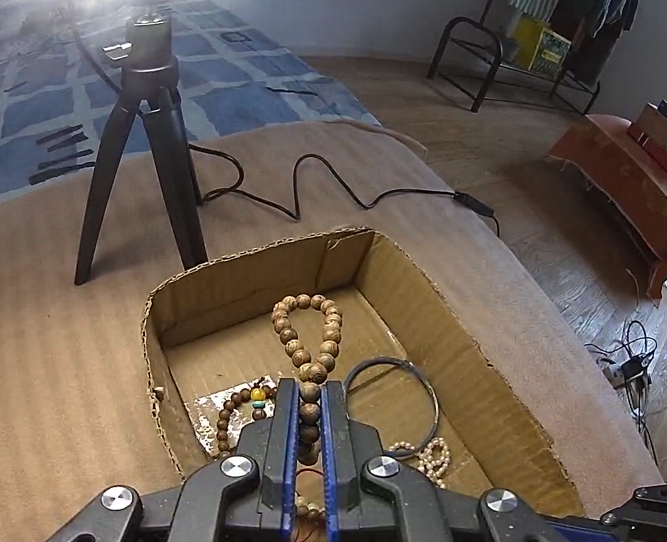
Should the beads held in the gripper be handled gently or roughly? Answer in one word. Gently
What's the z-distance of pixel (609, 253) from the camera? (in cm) 112 centimeters
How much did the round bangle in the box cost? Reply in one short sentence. I can't tell its price from the photo.
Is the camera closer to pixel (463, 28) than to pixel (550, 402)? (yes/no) No
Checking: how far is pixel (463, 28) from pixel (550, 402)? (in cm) 196 centimeters
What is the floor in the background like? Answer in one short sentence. It is a brownish floor that looks like wood.
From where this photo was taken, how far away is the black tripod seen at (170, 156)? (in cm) 19 centimeters
